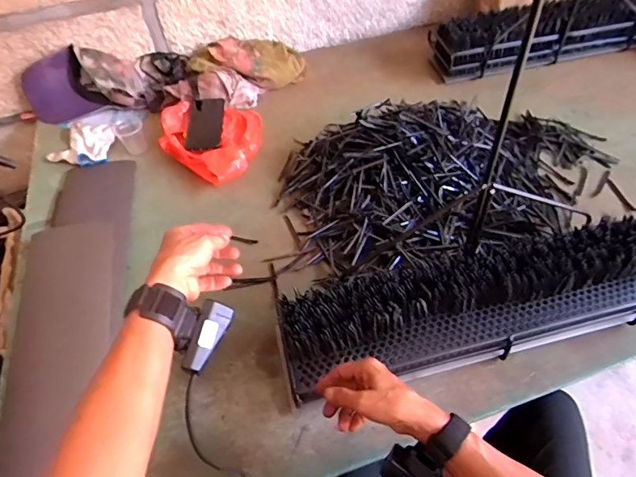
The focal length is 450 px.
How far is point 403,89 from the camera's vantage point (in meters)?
1.11

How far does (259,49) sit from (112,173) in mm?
457

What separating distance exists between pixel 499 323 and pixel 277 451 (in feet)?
1.16

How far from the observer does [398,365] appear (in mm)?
610

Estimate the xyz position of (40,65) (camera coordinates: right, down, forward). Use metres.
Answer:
(-0.653, -0.407, 1.099)

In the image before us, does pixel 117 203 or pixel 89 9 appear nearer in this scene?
pixel 117 203

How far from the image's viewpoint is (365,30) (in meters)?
1.25

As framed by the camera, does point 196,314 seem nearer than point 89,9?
Yes

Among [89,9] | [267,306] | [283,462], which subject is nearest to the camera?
[283,462]

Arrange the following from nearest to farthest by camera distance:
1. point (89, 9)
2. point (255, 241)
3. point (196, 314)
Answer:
point (196, 314) → point (255, 241) → point (89, 9)

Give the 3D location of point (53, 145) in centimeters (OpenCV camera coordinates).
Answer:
(-59.8, -21.0, 105.6)

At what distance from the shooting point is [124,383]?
361 millimetres

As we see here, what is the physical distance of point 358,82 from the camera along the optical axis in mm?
1199

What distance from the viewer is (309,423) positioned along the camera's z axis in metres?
0.63

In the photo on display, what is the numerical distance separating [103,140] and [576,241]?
964mm

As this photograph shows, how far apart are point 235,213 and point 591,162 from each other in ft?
2.42

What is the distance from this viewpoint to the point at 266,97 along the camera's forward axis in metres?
1.12

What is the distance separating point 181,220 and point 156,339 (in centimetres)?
51.3

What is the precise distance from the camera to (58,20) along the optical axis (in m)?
1.06

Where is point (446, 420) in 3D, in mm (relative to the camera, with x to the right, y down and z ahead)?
(132, 187, 458)

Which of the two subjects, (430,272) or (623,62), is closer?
(430,272)

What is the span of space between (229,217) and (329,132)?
265 millimetres

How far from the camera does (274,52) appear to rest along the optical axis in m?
1.12
